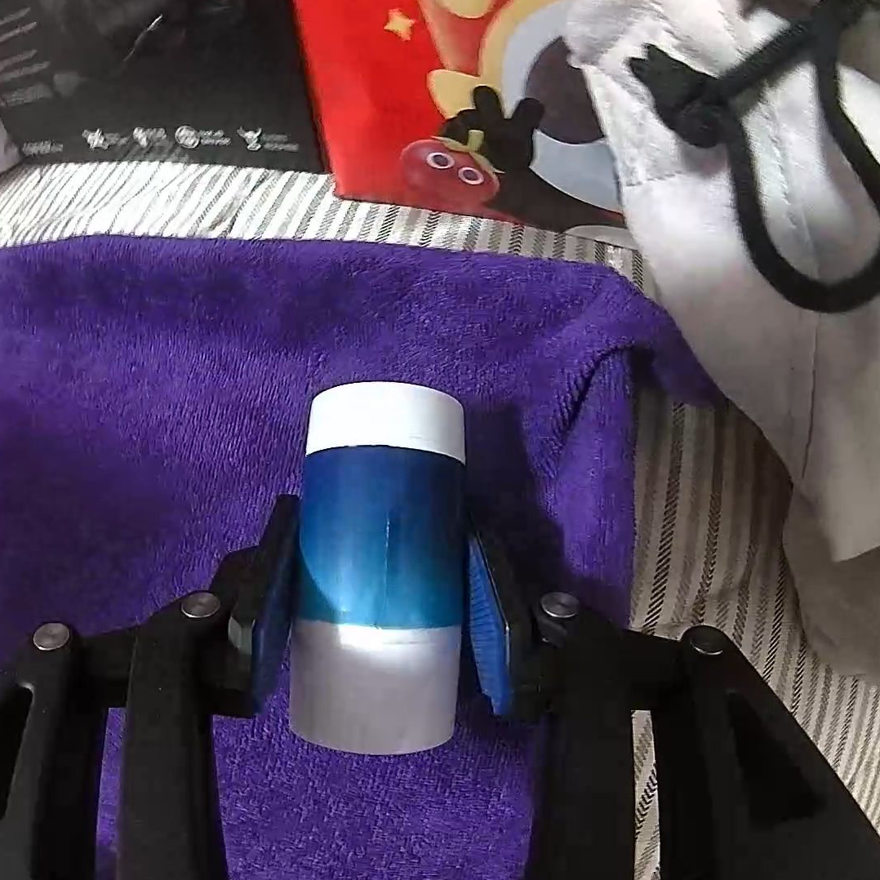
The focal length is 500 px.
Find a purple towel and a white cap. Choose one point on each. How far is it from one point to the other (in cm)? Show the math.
Purple towel: pixel (126, 399), depth ≈ 14.9 cm
White cap: pixel (386, 420), depth ≈ 10.0 cm
Offset in the image plane ≈ 8.4 cm
Depth offset = 14.9 - 10.0 = 4.9 cm
Distance = √(offset in the image plane² + depth offset²) = √(8.4² + 4.9²) = 9.7 cm
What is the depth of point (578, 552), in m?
0.10
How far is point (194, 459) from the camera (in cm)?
13.8
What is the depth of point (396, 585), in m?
0.09
